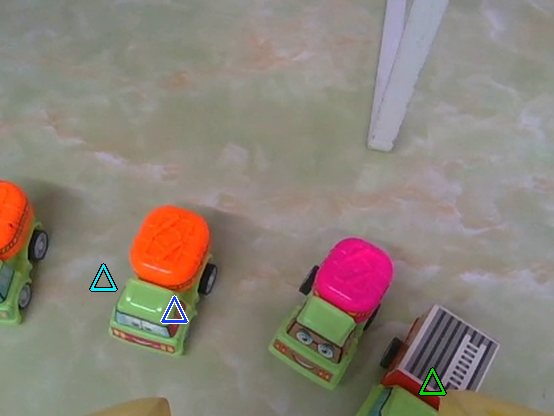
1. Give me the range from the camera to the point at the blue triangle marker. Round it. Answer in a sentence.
The depth is 19 cm.
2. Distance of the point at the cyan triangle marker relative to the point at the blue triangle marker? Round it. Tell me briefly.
5 cm
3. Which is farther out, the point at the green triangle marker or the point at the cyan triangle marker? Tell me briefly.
The point at the cyan triangle marker, I'd say.
